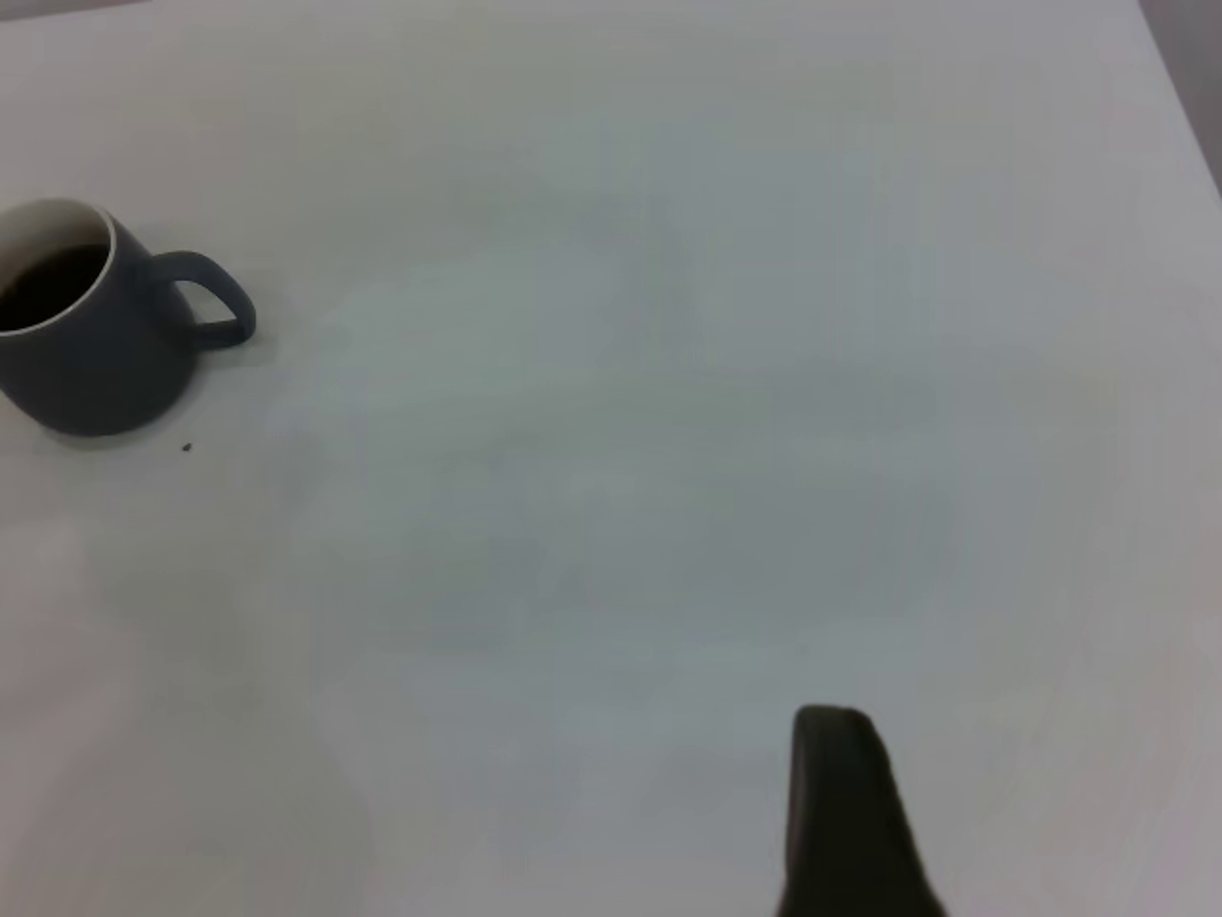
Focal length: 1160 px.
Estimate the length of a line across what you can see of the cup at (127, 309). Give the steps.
True span ≈ 9.7 cm
Edge pixels: (127, 230), (127, 430)
Span in pixels = 430 − 230 = 200 px
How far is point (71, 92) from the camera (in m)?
0.676
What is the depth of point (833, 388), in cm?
54.7
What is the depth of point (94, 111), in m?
0.668
